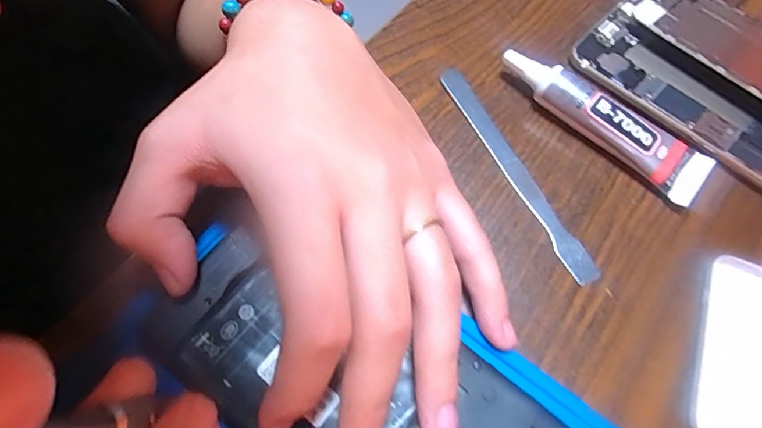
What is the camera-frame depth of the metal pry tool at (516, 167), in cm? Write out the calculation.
Opposite edges: (443, 71), (591, 281)
True size across the line of sight: about 11.8 cm
Apparent size = sqrt((591 - 443)^2 + (281 - 71)^2) = 257 px
Focal length: about 460 px
Distance = focal length * true size / apparent size = 460 * 11.8 / 257 = 21.1 cm
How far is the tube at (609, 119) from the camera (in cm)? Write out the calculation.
Opposite edges: (501, 57), (703, 185)
True size across the line of sight: about 11.2 cm
Apparent size = sqrt((703 - 501)^2 + (185 - 57)^2) = 239 px
Distance = focal length * true size / apparent size = 460 * 11.2 / 239 = 21.6 cm
